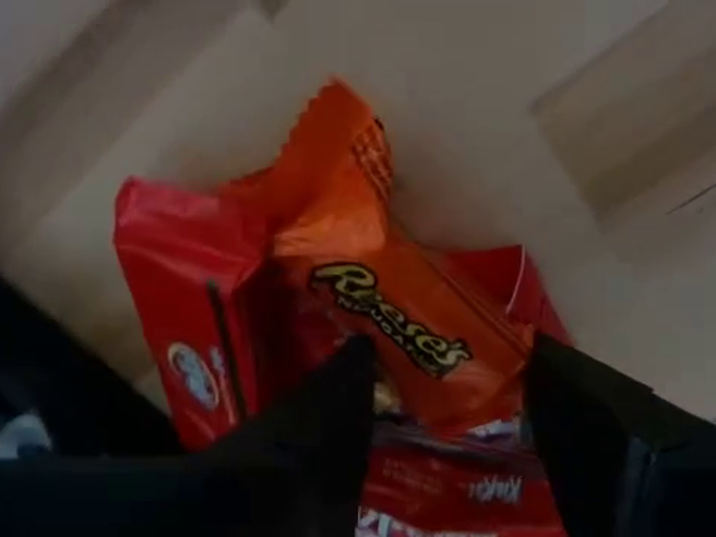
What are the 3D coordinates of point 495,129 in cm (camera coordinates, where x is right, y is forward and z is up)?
(2.7, 9.1, 2.7)

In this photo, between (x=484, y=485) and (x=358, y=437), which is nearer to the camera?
(x=358, y=437)

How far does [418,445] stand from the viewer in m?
0.113

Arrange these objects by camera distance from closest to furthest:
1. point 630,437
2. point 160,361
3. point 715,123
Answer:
1. point 630,437
2. point 715,123
3. point 160,361

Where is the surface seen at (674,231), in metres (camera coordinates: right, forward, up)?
(0.065, 0.093, 0.007)

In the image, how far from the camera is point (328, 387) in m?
0.079

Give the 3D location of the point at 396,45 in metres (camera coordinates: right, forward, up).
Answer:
(0.007, 0.088, 0.041)

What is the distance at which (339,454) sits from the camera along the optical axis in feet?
0.238

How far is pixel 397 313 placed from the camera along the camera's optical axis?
0.086 m

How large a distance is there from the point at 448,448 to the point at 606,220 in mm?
63

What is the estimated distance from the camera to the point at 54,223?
0.120m

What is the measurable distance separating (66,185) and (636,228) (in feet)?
0.410

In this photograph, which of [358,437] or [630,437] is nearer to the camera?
[630,437]

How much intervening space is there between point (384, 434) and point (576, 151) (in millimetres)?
75

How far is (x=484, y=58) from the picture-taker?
0.086 meters

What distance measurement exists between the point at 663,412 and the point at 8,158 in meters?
0.138

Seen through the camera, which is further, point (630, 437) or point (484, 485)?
point (484, 485)

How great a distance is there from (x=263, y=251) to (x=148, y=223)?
0.95 inches

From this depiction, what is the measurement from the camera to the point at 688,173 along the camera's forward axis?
0.288 feet

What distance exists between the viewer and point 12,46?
0.335ft

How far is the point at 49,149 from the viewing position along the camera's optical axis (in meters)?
0.111

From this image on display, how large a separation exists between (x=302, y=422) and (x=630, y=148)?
0.252 ft

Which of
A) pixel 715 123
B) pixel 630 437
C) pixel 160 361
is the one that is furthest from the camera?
pixel 160 361
